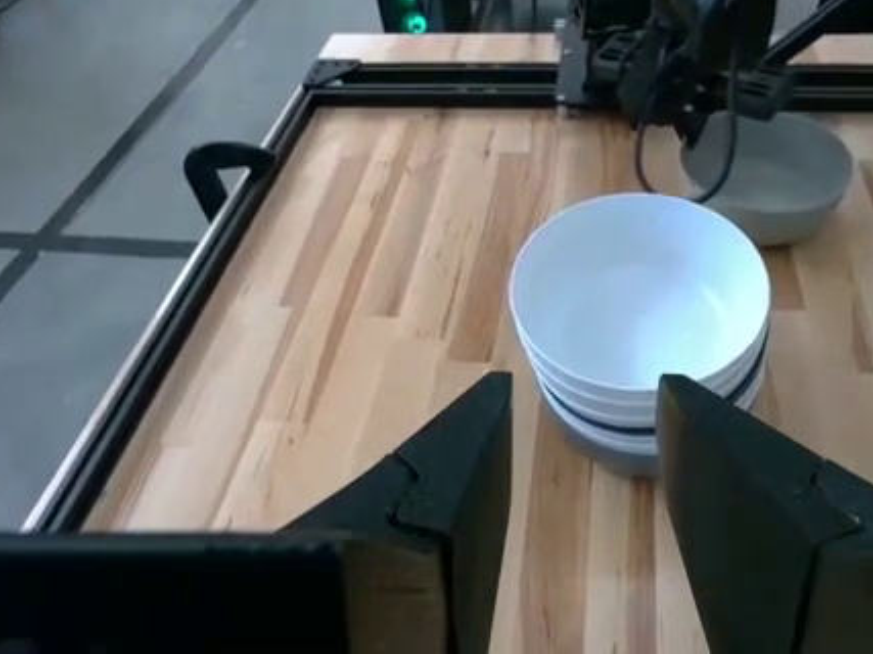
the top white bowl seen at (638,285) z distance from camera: 436 millimeters
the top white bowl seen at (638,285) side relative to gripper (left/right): Right
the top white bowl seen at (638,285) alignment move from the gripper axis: Right 56 millimeters, down 90 millimeters
